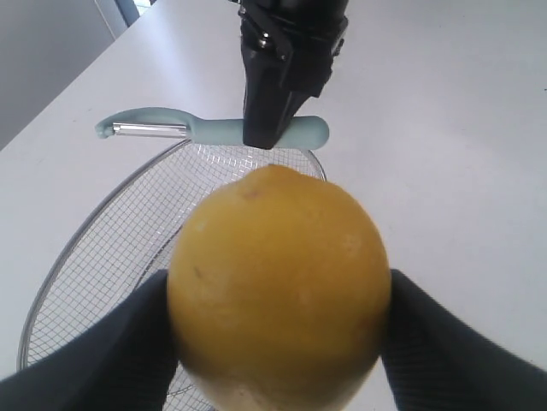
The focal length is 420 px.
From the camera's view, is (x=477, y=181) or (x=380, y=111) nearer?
(x=477, y=181)

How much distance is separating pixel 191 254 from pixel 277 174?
0.094 feet

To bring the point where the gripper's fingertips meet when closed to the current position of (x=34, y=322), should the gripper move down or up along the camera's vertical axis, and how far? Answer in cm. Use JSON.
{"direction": "down", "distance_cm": 7.8}

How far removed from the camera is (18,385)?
0.065m

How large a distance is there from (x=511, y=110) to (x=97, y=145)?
0.515 metres

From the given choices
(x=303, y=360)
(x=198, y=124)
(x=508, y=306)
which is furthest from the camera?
(x=508, y=306)

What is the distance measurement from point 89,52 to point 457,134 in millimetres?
871

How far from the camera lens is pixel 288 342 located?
0.085 meters

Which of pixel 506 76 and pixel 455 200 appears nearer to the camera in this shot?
pixel 455 200

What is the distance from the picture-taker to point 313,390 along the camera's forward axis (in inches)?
3.43

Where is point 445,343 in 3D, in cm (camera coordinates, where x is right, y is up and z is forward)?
(3.2, -2.9, 7.9)

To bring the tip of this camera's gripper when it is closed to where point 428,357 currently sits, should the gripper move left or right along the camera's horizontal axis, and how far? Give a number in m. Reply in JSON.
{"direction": "right", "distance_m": 0.029}

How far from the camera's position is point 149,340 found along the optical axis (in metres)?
0.091

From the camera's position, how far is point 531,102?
47.1 centimetres

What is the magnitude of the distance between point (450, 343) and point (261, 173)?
5.5 centimetres

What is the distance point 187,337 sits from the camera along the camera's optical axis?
0.091 m

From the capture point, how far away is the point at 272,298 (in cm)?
8.6

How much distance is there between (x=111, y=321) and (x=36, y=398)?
26 mm

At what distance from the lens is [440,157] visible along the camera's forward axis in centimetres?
45.0

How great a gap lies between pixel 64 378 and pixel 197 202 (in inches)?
15.46

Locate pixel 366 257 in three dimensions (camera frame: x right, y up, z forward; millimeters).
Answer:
(21, -16, 95)

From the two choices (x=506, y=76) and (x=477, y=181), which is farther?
(x=506, y=76)

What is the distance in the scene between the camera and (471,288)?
360mm

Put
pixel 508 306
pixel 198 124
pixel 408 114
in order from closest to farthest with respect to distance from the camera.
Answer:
pixel 198 124 → pixel 508 306 → pixel 408 114

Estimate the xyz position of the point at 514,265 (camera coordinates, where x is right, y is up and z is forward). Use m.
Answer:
(0.207, -0.068, 0.363)

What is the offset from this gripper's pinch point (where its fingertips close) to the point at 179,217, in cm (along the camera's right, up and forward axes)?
(-10.1, -0.1, 32.8)

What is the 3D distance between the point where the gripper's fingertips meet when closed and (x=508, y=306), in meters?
0.302
